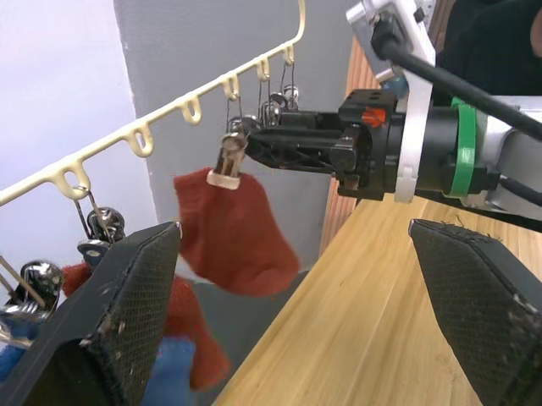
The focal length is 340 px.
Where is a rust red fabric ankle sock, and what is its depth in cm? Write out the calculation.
Position in the image: (234, 245)
Edge pixels: (183, 256), (271, 213)
Span in pixels = sqrt((271 - 183)^2 + (256 - 213)^2) = 98 px
Physical span ≈ 7.0 cm
Distance = focal length * physical span / span in pixels = 340 * 7.0 / 98 = 24.3 cm
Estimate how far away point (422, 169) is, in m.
0.17
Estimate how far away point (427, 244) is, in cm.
9.6
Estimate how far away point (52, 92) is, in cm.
73.3
